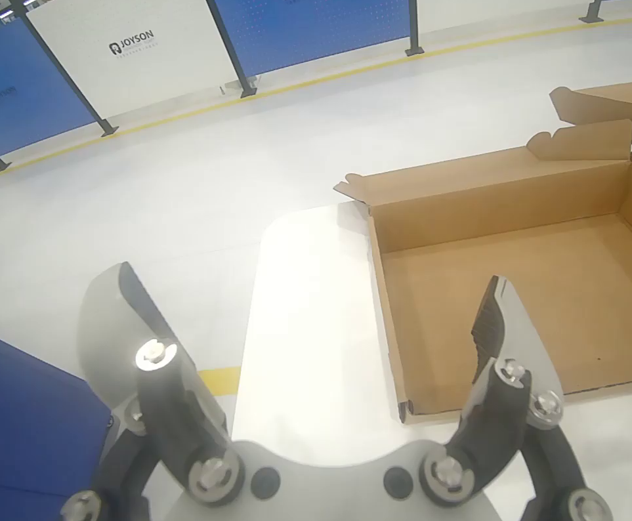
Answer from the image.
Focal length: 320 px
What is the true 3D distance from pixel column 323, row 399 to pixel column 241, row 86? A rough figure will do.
approx. 334 centimeters
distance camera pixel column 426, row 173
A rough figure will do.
approx. 54 centimeters
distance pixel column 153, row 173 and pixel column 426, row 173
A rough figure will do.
approx. 244 centimeters
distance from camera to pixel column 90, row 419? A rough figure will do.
approx. 106 centimeters
